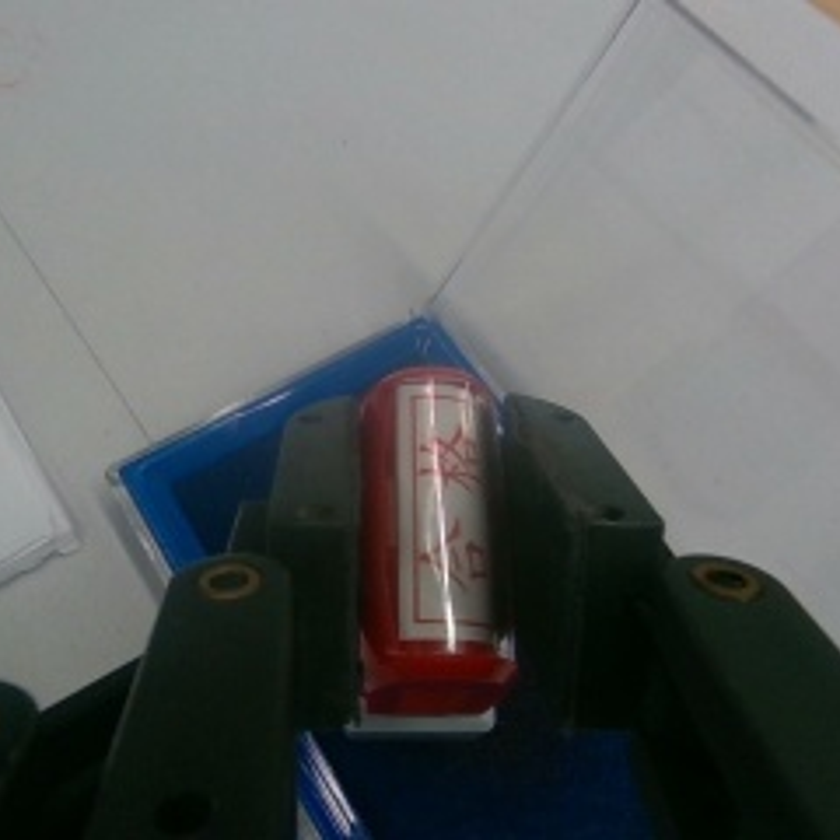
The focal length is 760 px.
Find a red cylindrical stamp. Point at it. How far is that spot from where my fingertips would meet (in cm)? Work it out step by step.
Where the fingertips would meet: at (422, 477), depth ≈ 11.2 cm
Red cylindrical stamp: at (439, 666), depth ≈ 8.9 cm
Forward = object depth - fingertip depth = 8.9 - 11.2 = -2.3 cm
Right of the fingertips ≈ 0.0 cm
Down from the fingertips ≈ 2.0 cm
Distance = √(forward² + right² + down²) = √((-2.3)² + 0.0² + 2.0²) = 3.0 cm
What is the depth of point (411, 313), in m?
0.206
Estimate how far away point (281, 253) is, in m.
0.211
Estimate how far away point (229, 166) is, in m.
0.224
